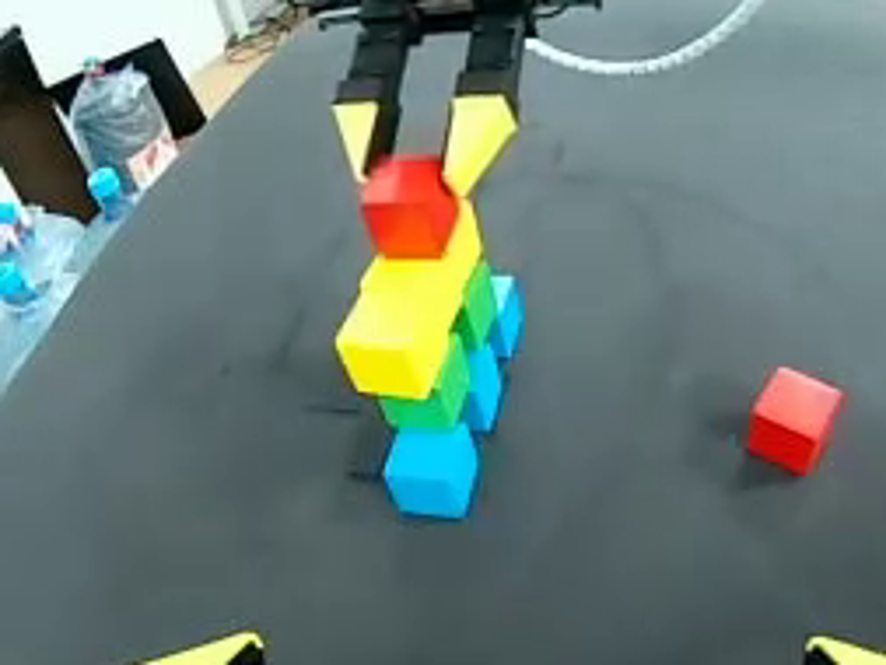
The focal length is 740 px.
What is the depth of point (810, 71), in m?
0.542
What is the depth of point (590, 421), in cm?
34.5
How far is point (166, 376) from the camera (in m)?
0.403
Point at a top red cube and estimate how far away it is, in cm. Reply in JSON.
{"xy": [407, 204], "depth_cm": 27.4}
